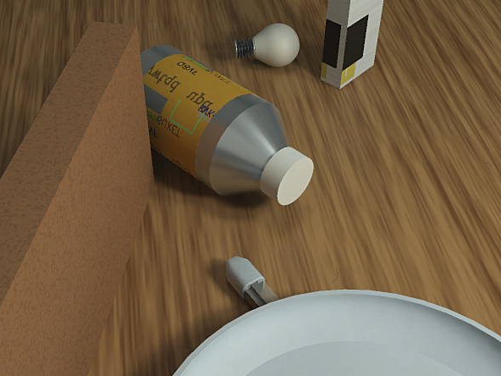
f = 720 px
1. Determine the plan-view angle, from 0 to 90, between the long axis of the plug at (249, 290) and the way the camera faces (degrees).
35
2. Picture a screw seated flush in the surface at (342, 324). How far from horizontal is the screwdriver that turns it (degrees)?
61
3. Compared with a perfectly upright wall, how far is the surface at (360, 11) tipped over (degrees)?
0
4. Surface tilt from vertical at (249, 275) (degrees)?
90
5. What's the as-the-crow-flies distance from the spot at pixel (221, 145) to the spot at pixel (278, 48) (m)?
0.146
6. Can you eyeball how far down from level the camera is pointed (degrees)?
43
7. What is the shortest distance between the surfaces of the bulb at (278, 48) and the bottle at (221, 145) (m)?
0.055
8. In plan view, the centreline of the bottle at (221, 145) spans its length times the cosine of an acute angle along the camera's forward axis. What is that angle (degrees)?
46
